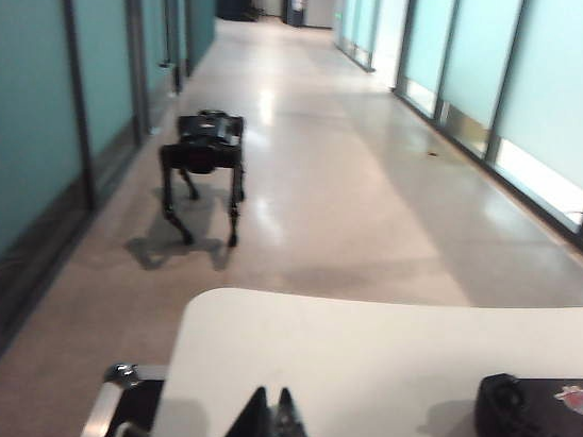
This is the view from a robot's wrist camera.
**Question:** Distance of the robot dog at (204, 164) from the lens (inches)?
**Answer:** 76.6 inches

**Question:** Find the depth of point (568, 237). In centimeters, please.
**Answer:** 235.2 centimeters

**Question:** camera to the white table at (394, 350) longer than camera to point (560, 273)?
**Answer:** no

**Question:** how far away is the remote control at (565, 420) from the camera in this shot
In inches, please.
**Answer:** 16.3 inches

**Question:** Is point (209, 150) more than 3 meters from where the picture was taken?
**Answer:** no

